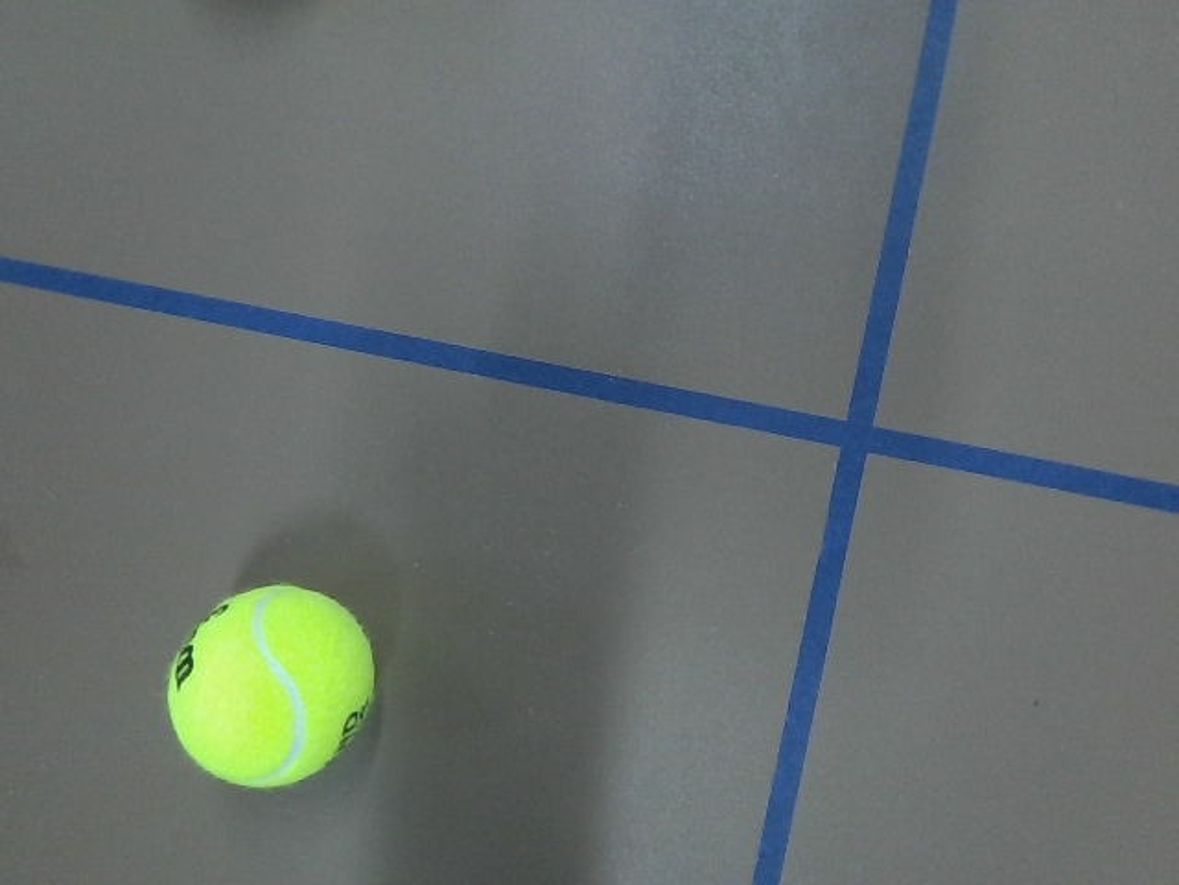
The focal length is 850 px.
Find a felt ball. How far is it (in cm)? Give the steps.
Location: (271, 677)
Opposite edges: (204, 619), (336, 751)
Span in pixels = √((336 − 204)² + (751 − 619)²) = 187 px
Real span ≈ 6.3 cm
Depth = focal length × real span ÷ span in pixels = 850 × 6.3 ÷ 187 = 28.6 cm
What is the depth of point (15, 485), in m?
0.35
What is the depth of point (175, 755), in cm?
34.5
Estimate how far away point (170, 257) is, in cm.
34.9
